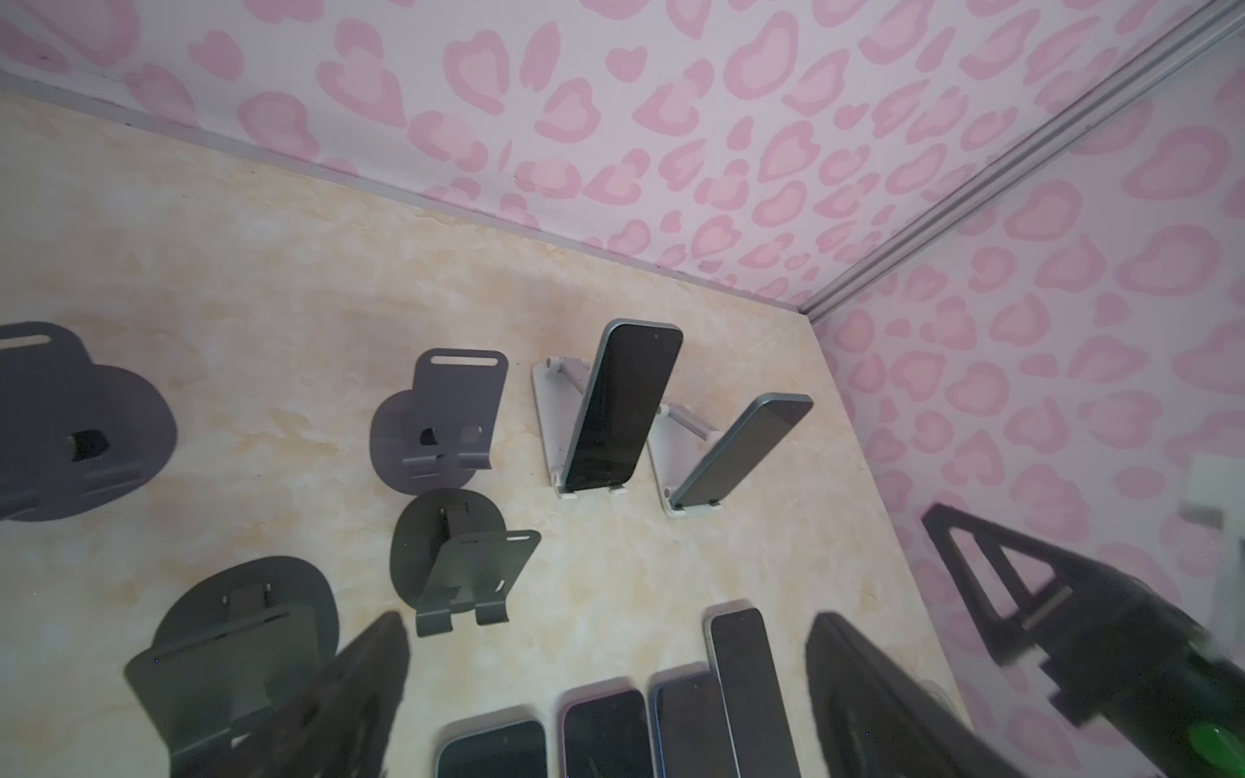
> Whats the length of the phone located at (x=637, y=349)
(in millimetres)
About 145 mm.
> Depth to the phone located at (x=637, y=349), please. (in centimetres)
About 32.2 cm.
